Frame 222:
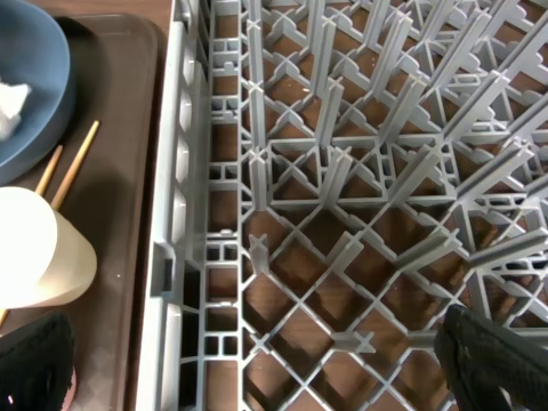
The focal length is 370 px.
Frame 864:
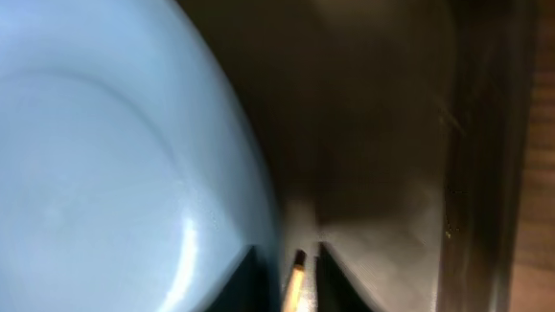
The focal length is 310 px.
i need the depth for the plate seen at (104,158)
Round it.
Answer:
Looks like 12 centimeters.
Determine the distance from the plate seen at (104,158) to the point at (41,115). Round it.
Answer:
That's roughly 3 centimeters.
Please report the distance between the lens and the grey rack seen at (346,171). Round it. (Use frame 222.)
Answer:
24 centimeters or so.
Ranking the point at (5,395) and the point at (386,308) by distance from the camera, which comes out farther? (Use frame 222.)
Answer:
It's the point at (386,308).
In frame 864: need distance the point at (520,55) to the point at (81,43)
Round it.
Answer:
15 centimeters or so.
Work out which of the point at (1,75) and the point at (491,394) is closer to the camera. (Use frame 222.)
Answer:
That would be the point at (491,394).
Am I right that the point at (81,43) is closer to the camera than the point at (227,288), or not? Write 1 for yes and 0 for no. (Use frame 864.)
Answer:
0
